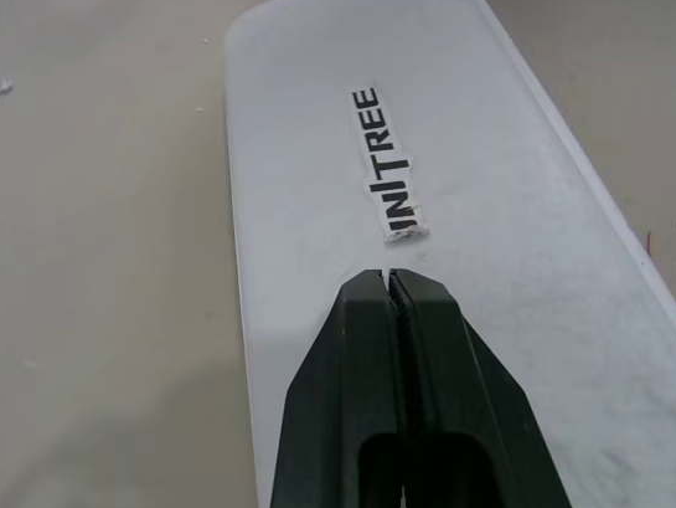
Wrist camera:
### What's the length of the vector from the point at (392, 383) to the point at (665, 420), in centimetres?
4.8

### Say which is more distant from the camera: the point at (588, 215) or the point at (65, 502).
point at (65, 502)

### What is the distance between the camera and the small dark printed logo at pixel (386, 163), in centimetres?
11.8

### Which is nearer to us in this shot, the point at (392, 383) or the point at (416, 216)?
point at (392, 383)

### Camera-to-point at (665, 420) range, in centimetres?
7.6

